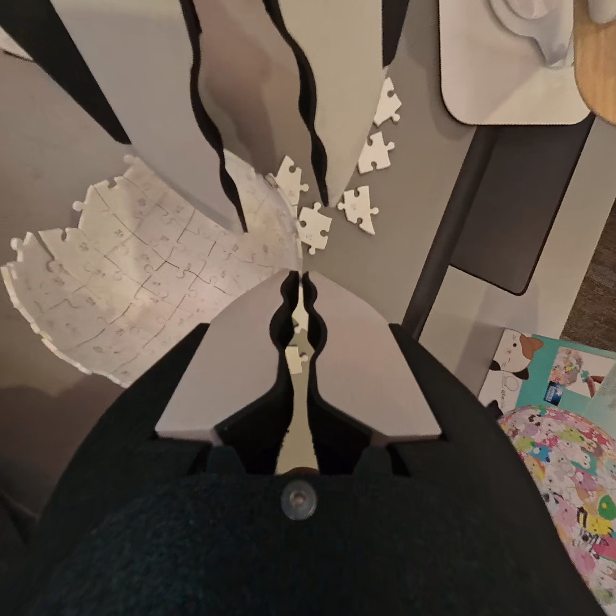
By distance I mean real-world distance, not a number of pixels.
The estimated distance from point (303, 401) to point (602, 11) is 0.291 m.
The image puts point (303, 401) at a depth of 0.260 m.
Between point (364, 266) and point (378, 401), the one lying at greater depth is point (364, 266).
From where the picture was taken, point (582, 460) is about 0.211 m away.
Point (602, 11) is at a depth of 0.135 m.
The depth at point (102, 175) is 0.201 m.
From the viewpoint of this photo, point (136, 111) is 0.077 m away.
